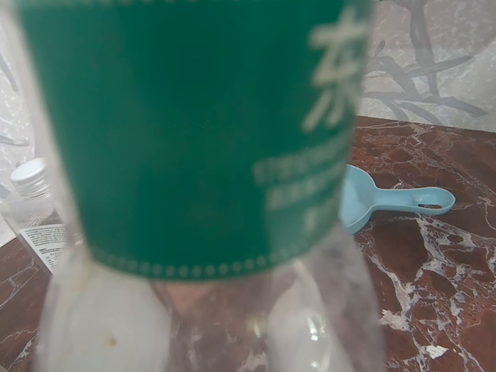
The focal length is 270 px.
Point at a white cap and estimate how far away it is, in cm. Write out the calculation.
Pixel: (29, 177)
Opposite edges: (24, 163), (37, 195)
Apparent size = √((37 - 24)² + (195 - 163)²) = 35 px
True size ≈ 3.6 cm
Depth = focal length · true size / apparent size = 270 · 3.6 / 35 = 27.8 cm
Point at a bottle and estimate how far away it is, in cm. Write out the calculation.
Pixel: (34, 220)
Opposite edges: (17, 167), (47, 268)
Apparent size = √((47 - 17)² + (268 - 167)²) = 105 px
True size ≈ 12.3 cm
Depth = focal length · true size / apparent size = 270 · 12.3 / 105 = 31.6 cm
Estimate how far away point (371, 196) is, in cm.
36.0
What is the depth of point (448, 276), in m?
0.281
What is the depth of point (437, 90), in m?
0.532
